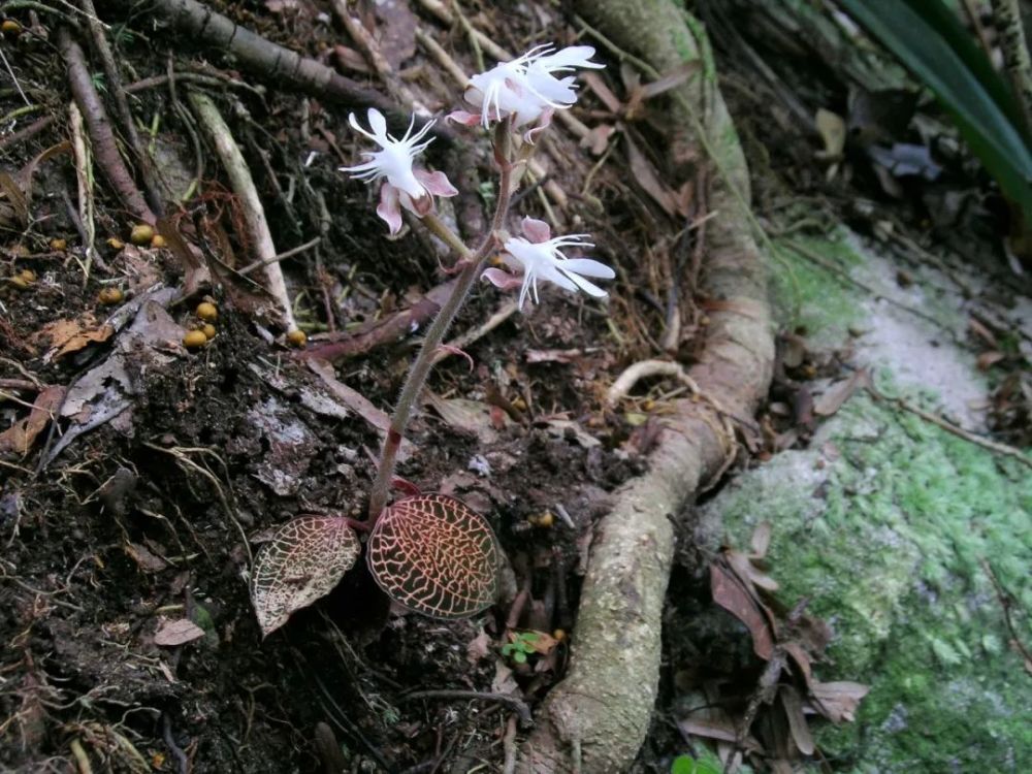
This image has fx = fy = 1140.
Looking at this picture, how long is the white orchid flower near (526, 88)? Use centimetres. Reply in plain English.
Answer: It comes to about 3.7 cm.
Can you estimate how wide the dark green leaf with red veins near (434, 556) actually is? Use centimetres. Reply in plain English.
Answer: Probably around 3.2 cm.
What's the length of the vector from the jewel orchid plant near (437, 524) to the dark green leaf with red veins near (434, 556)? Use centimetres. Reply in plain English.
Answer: About 1.0 cm.
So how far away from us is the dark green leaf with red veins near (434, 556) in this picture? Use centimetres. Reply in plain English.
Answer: Its depth is about 30.7 cm.
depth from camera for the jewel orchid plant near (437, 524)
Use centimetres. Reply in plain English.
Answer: It's 31.4 cm away.
